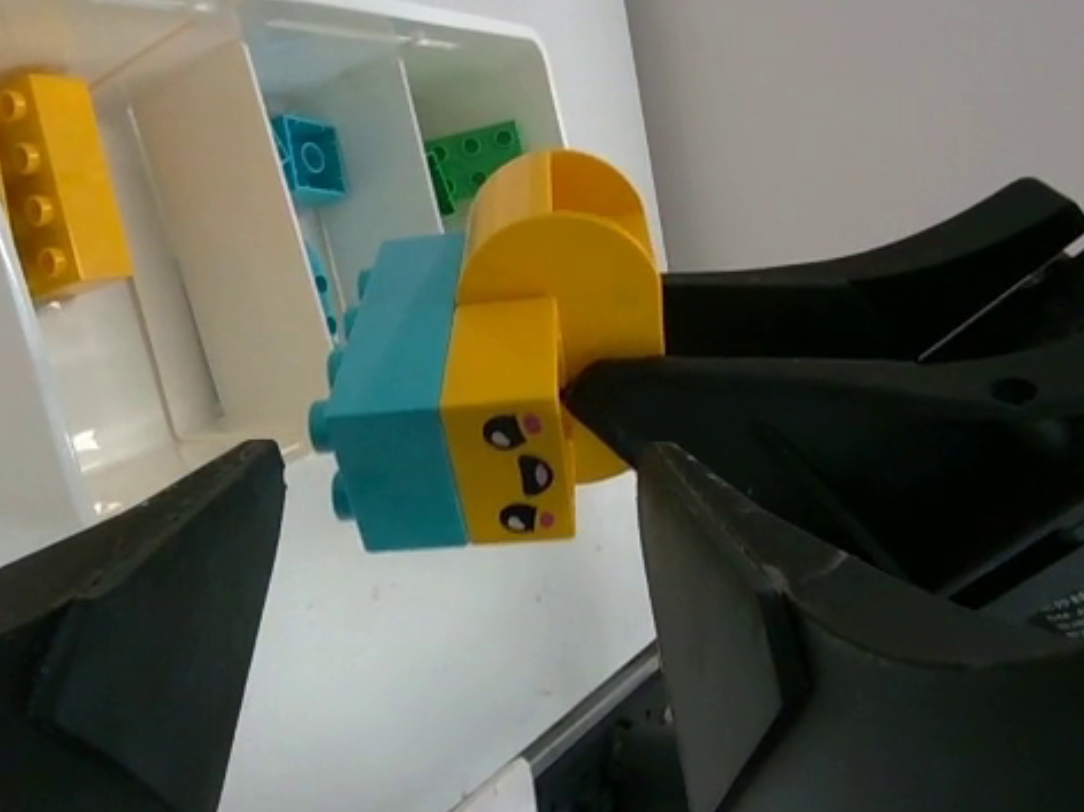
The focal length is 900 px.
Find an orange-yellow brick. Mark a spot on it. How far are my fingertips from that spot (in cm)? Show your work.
Where the fingertips would meet: at (471, 460), depth ~ 14.9 cm
Orange-yellow brick: at (37, 113), depth ~ 26.5 cm
Ahead = object depth - fingertip depth = 26.5 - 14.9 = 11.6 cm
Right of the fingertips ~ -13.4 cm
Down from the fingertips ~ -9.0 cm
Distance = sqrt(ahead**2 + right**2 + down**2) = sqrt(11.6**2 + (-13.4)**2 + (-9.0)**2) = 19.9 cm
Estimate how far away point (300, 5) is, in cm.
28.7
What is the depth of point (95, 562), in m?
0.091
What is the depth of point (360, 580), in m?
0.402
